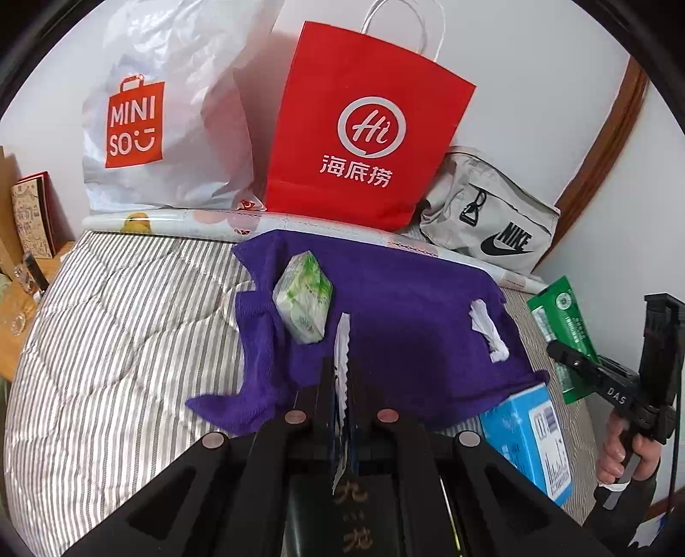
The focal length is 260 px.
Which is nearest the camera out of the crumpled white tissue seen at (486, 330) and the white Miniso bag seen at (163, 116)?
The white Miniso bag
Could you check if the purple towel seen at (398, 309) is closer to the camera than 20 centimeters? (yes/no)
No
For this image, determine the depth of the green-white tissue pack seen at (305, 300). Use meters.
~0.218 meters
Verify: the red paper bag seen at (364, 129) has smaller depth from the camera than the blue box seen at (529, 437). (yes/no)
No
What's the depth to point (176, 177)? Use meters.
~0.229 meters
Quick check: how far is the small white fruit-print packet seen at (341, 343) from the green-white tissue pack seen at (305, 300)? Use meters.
~0.104 meters
